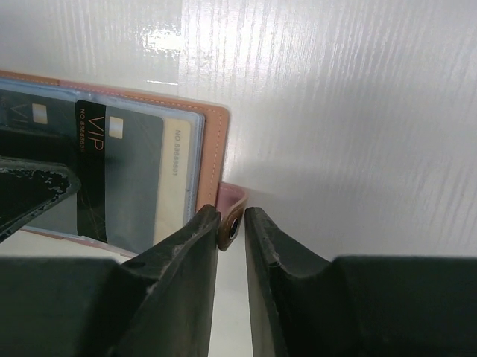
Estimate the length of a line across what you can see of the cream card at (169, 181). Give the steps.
Physical size ≈ 1.6 cm
Opposite edges: (159, 180), (186, 183)
Size in the image = √((186 − 159)² + (183 − 180)²) = 27 px
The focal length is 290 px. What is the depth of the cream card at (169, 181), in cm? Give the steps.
Distance = focal length × physical size ÷ size in the image = 290 × 1.6 ÷ 27 = 17.2 cm
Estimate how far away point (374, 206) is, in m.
0.16
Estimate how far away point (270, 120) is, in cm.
15.5
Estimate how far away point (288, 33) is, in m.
0.14
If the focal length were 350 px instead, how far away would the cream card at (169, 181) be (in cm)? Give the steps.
Distance = focal length × physical size ÷ size in the image = 350 × 1.6 ÷ 27 = 20.7 cm
